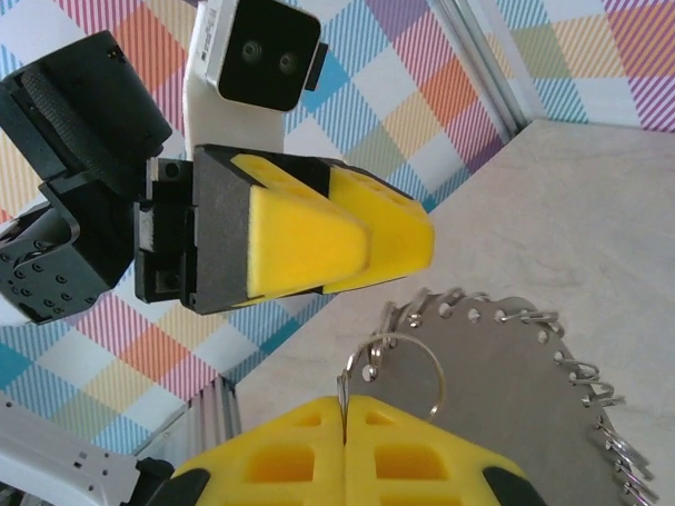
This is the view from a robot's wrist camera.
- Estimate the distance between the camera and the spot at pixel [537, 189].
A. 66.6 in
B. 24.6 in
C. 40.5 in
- B
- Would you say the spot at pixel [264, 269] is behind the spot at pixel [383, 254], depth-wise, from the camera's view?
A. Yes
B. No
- B
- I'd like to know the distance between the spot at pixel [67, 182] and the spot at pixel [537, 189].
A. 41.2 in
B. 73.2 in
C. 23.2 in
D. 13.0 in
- C
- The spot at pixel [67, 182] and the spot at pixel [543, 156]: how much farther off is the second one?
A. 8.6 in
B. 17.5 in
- B
